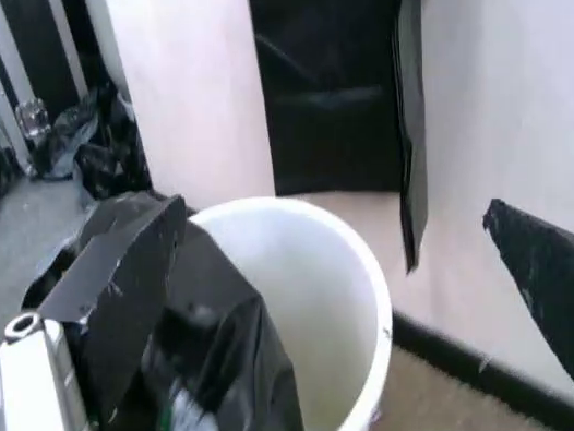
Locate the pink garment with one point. I can't tell, because I don't see any pink garment.
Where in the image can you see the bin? (311, 298)
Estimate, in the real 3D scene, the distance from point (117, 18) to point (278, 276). 58.5 centimetres
